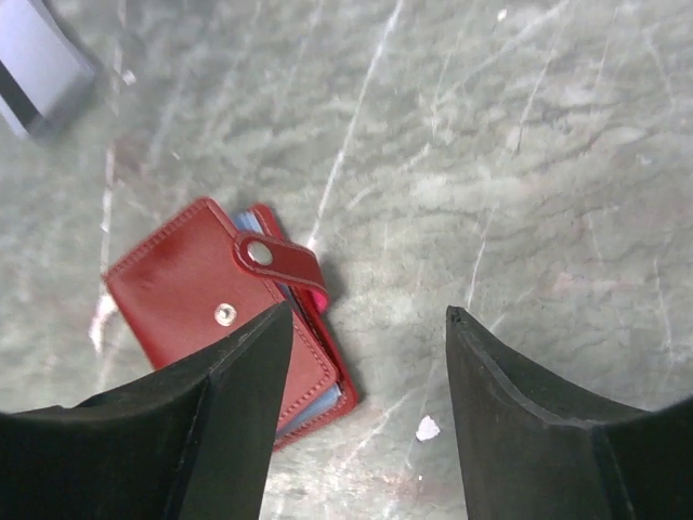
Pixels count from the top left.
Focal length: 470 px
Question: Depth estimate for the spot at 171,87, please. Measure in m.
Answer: 0.260

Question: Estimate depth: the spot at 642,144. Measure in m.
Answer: 0.176

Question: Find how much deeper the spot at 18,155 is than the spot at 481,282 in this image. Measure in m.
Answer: 0.103

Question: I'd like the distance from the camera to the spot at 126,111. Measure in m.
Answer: 0.269

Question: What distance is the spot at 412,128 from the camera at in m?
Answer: 0.210

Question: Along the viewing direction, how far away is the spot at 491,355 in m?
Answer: 0.098

